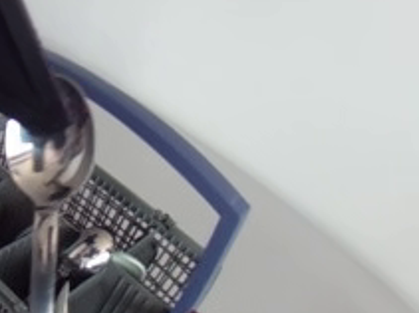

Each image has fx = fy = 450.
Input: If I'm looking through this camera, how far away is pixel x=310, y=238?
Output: Looks like 70.3 cm.
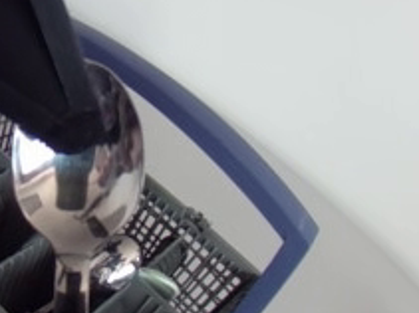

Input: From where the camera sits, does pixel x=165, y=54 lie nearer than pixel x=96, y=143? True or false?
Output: False
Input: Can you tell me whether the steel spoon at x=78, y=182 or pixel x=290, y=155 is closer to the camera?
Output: Should be the steel spoon at x=78, y=182.
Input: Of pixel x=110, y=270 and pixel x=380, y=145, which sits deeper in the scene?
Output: Pixel x=380, y=145 is the farther one.
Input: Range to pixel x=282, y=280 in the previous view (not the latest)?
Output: Around 57.5 cm.
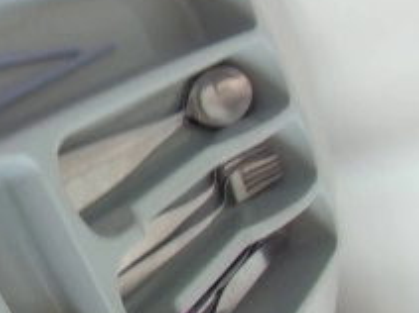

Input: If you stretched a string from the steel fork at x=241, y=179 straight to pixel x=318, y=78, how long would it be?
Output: About 32.4 cm, straight-line.
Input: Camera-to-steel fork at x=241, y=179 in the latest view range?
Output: I'd say 34.7 cm.
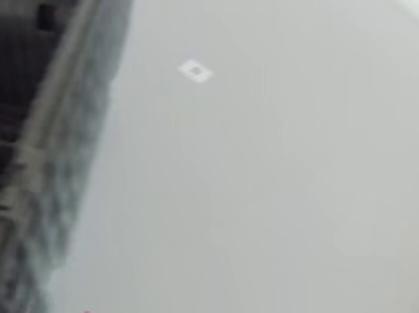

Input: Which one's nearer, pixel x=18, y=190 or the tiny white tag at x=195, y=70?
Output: Closer: pixel x=18, y=190
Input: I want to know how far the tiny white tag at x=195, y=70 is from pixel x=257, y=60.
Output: I'd say 5.0 cm.
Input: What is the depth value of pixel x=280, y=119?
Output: Roughly 29.3 cm from the viewpoint.
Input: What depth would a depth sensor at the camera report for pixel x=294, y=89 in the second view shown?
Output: 67.6 cm.
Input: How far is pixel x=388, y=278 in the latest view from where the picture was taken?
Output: About 24.9 cm.
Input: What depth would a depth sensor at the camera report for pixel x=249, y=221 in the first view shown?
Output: 65.0 cm.
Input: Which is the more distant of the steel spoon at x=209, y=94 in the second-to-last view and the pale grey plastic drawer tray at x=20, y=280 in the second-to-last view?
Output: the steel spoon
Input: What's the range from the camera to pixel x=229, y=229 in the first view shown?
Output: Looks like 23.2 cm.
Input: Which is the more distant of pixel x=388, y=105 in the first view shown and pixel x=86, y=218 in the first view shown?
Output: Pixel x=388, y=105 in the first view shown, by depth.
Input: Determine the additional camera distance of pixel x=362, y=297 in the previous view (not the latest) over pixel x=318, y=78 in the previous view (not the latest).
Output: by 14.3 cm
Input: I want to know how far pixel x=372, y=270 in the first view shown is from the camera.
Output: Looks like 73.3 cm.
